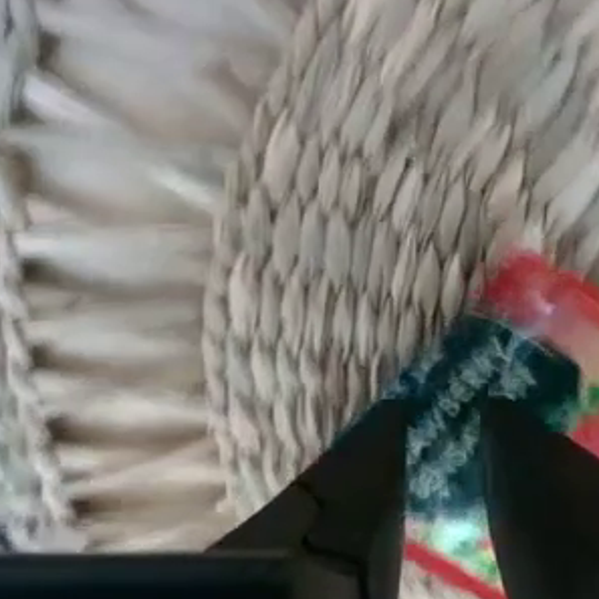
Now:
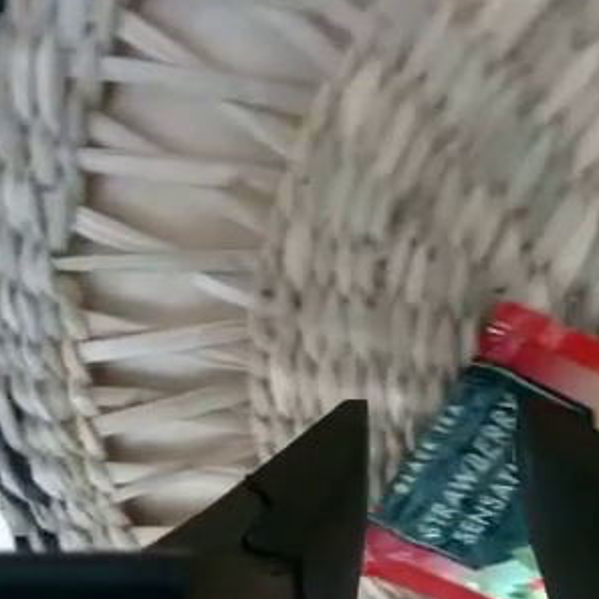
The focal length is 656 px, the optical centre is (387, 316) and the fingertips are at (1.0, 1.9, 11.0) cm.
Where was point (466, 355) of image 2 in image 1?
[447, 291]
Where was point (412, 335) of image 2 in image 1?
[393, 264]
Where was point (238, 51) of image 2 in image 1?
out of view
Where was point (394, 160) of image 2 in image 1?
[403, 63]
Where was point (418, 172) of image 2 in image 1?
[427, 82]
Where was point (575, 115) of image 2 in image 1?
out of view
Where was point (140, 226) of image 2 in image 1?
[100, 107]
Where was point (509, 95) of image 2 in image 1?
[539, 9]
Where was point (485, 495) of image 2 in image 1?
[451, 443]
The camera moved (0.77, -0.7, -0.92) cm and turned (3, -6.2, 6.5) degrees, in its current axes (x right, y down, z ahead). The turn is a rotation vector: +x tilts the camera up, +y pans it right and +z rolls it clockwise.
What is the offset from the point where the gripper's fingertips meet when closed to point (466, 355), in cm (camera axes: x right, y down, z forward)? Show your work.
In image 1: (447, 291)
Lens distortion: small
Corrected for the turn = (447, 291) rotated by (-3, 6.2, -6.5) degrees = (518, 314)
Parallax in x = 518 − 466 = 52 px
Pixels from centre = 518 − 387 = 131 px
Depth = (focal length × move right − pixels from centre × move ahead) ÷ parallax = (656 × 0.77 − 131 × (-0.92)) ÷ 52 = (505.12 − (-120.52)) ÷ 52 = 625.64 ÷ 52 = 12.0 cm
Right of the camera = (x − centre x) × depth ÷ focal length = (466 − 387) × 12.0 ÷ 656 = 1.4 cm
Down from the camera = (y − centre y) × depth ÷ focal length = (355 − 316) × 12.0 ÷ 656 = 0.7 cm
From the fingertips = (right, down, depth) − fingertips = (1.4, 0.7, 12.0) − (1.0, 1.9, 11.0) = (0.4, -1.2, 1.0) cm
Between the fingers? maybe
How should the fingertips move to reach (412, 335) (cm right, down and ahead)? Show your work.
In image 1: (393, 264)
Lens distortion: small
Corrected for the turn = (393, 264) rotated by (-3, 6.2, -6.5) degrees = (460, 294)
Parallax in x = 460 − 412 = 48 px
Pixels from centre = 460 − 387 = 73 px
Depth = (focal length × move right − pixels from centre × move ahead) ÷ parallax = (656 × 0.77 − 73 × (-0.92)) ÷ 48 = (505.12 − (-67.16)) ÷ 48 = 572.28 ÷ 48 = 11.9 cm
Right of the camera = (x − centre x) × depth ÷ focal length = (412 − 387) × 11.9 ÷ 656 = 0.5 cm
Down from the camera = (y − centre y) × depth ÷ focal length = (335 − 316) × 11.9 ÷ 656 = 0.3 cm
From the fingertips = (right, down, depth) − fingertips = (0.5, 0.3, 11.9) − (1.0, 1.9, 11.0) = (-0.5, -1.6, 0.9) cm
Between the fingers? maybe
